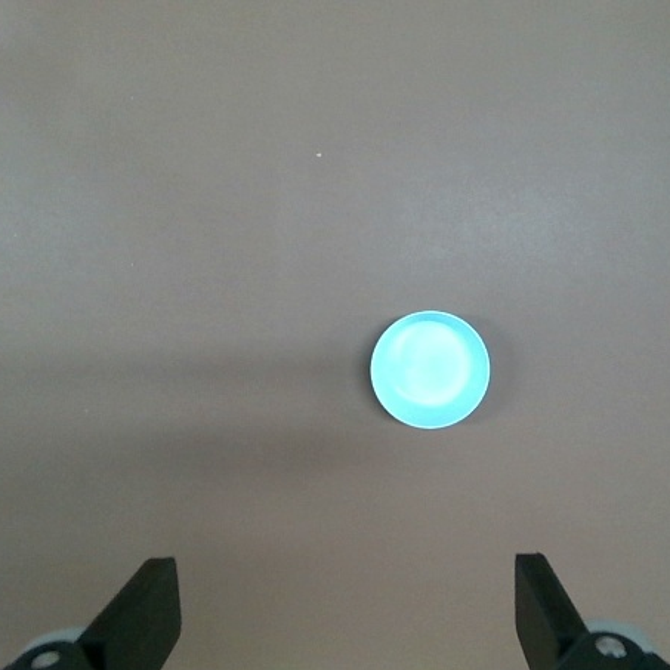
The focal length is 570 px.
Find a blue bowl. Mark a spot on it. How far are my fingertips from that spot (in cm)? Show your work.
Where the fingertips would meet: pixel (347, 565), depth: about 16.4 cm
Blue bowl: pixel (429, 358), depth: about 61.2 cm
Forward = object depth - fingertip depth = 61.2 - 16.4 = 44.8 cm
Right of the fingertips: about 5.8 cm
Down from the fingertips: about -5.8 cm
Straight-line distance = sqrt(forward^2 + right^2 + down^2) = sqrt(44.8^2 + 5.8^2 + (-5.8)^2) = 45.5 cm
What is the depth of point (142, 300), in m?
0.620
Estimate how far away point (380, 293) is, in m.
0.612
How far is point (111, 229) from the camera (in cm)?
61.0
